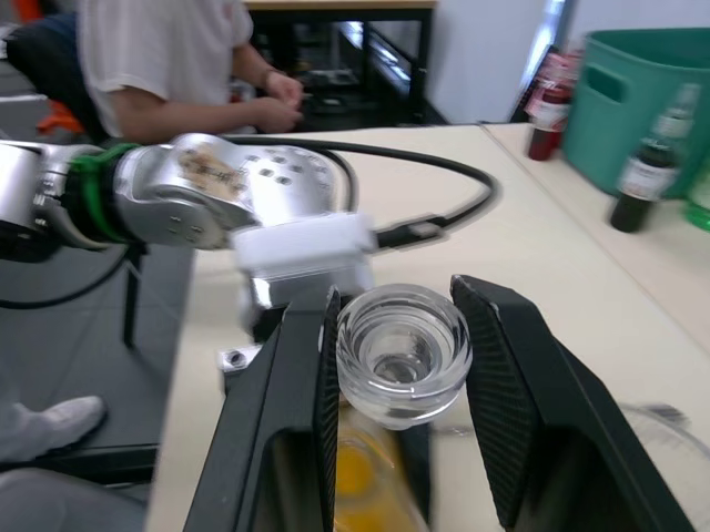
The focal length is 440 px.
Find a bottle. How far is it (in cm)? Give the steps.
Pixel: (649, 174)
Edges: (640, 146), (678, 170)
Apparent size = sqrt((678 - 640)**2 + (170 - 146)**2) = 45 px
Real size ~ 4.1 cm
Distance = focal length * real size / apparent size = 440 * 4.1 / 45 = 40.1 cm
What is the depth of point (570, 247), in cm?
43.4
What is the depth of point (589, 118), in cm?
51.1
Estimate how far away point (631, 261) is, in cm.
42.0
